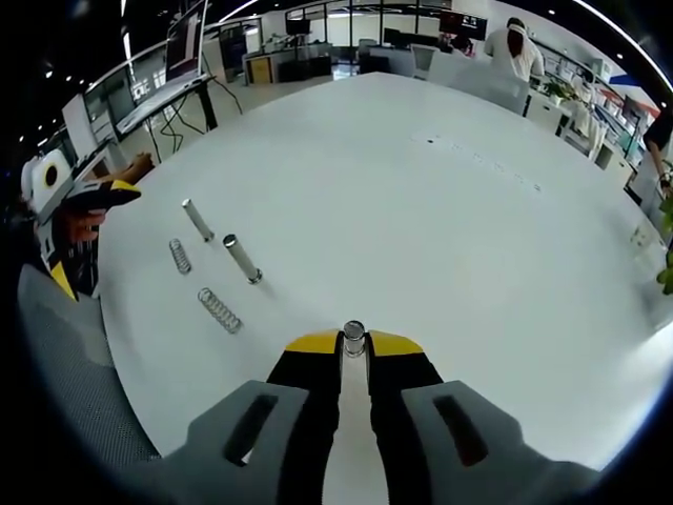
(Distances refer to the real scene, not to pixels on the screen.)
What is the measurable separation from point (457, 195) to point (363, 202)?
14.4 cm

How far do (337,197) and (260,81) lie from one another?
471.1 centimetres

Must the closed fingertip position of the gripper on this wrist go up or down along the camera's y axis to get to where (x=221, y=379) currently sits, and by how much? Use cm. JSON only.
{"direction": "down", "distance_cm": 5.0}

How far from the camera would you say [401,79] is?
72.4 cm

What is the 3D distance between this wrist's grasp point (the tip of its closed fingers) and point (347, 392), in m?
0.049

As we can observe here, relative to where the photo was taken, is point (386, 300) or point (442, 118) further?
point (442, 118)

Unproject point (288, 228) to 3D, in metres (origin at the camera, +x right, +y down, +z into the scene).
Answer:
(-0.063, -0.017, 0.251)

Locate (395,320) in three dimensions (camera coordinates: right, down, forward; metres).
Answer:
(0.044, 0.064, 0.176)

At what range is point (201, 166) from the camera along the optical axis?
361mm

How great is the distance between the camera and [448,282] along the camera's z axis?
198mm

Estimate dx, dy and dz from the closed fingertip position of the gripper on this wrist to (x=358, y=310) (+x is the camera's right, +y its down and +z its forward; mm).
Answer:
(8, -5, 58)

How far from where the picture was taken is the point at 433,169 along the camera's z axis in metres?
0.333

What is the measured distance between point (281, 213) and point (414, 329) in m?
0.202

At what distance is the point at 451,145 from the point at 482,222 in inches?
8.49

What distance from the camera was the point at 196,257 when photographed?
0.735 ft

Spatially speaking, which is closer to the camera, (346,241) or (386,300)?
(386,300)

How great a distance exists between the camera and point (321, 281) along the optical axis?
204mm

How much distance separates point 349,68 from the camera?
3.100 meters

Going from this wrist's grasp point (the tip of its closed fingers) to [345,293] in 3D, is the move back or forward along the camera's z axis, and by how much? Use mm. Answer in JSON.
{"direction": "forward", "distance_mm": 70}

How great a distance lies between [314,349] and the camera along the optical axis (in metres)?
0.093

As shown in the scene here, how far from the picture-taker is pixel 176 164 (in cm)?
38.0

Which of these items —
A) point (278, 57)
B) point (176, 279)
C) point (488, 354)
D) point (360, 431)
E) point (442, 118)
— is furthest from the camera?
point (278, 57)

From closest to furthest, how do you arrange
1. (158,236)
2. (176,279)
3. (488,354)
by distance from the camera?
(488,354) < (176,279) < (158,236)

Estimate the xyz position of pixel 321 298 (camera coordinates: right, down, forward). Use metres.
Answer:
(-0.020, 0.048, 0.192)

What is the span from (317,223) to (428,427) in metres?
0.231

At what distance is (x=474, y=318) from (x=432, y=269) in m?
0.065

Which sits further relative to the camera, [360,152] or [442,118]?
[442,118]
